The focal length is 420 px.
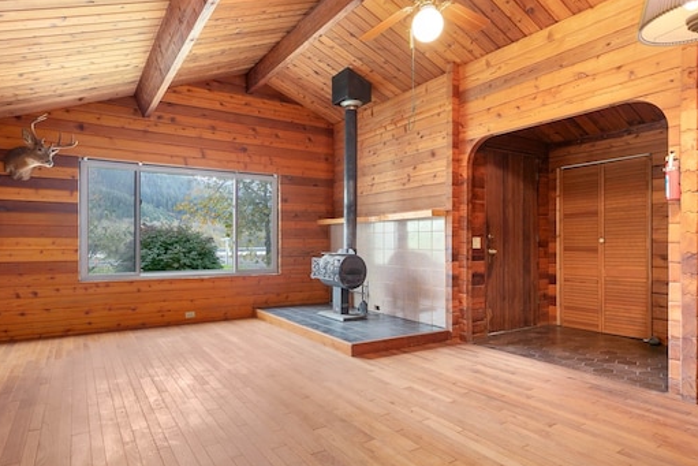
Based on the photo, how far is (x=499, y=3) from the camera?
386 cm

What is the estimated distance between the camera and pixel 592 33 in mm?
3676

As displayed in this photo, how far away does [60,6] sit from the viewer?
9.01 ft

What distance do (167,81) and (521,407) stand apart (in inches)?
164

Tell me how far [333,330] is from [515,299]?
2.40m

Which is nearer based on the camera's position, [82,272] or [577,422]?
[577,422]

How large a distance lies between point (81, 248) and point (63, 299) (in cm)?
64

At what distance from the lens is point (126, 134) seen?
5.26 meters

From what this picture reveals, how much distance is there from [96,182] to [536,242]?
5.70 m

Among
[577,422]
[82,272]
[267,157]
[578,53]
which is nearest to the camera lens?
[577,422]

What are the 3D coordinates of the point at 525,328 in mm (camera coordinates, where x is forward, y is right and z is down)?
(5493, 2226, 1220)

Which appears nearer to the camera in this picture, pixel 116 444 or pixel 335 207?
pixel 116 444

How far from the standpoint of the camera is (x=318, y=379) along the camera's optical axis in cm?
336

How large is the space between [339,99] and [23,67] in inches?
128

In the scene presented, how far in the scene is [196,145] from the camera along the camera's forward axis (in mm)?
5732

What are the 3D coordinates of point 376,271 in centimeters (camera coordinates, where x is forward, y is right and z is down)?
(593, 37, 54)

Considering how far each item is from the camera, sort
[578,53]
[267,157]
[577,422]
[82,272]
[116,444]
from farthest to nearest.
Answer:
[267,157] > [82,272] > [578,53] > [577,422] > [116,444]

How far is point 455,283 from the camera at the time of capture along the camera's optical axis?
4809 mm

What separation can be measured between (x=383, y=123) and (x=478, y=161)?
4.78 feet

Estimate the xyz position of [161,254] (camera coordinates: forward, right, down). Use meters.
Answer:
(5.51, -2.51, 0.29)

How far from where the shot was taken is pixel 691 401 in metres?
2.99

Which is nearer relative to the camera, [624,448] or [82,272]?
[624,448]

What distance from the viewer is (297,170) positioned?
6.56 metres
